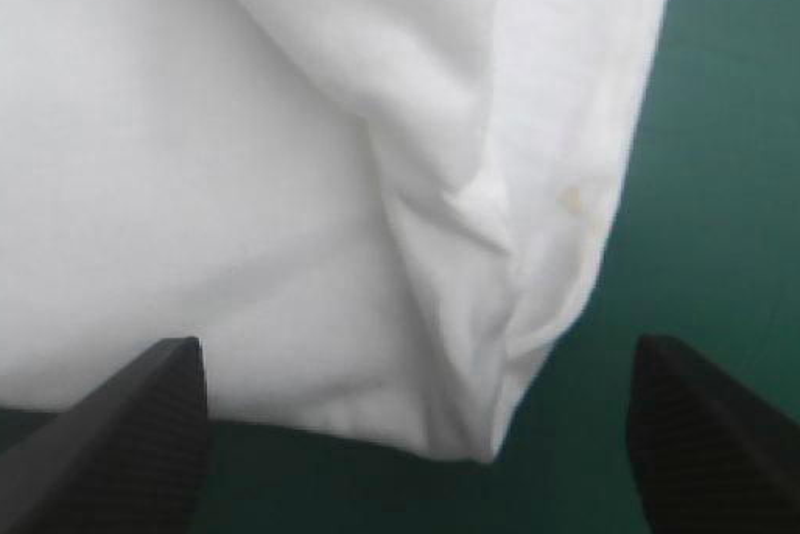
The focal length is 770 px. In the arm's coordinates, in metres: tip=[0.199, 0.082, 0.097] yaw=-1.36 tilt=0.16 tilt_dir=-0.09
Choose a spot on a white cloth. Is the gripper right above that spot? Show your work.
White cloth: at (293, 109)
Spot straight below the gripper: (407, 347)
Offset right in the image ≈ -0.019 m
Offset up in the image ≈ 0.043 m
Image right, in the arm's axes = (cos(yaw), sin(yaw)) = (cos(-1.36), sin(-1.36)) = (0.209, -0.978)
Image up, in the arm's axes = (-sin(yaw), cos(yaw)) = (0.978, 0.209)
Move = offset right × image right + offset up × image up = -0.019 × (0.209, -0.978) + 0.043 × (0.978, 0.209) = (0.038, 0.028) m
Goal = tip + move = (0.199, 0.082) + (0.038, 0.028) = (0.237, 0.110) m
Length of the move = √(0.038² + 0.028²) = 0.047 m
Lined up (within 0.02 m)? 0.047 ≥ 0.02, so no
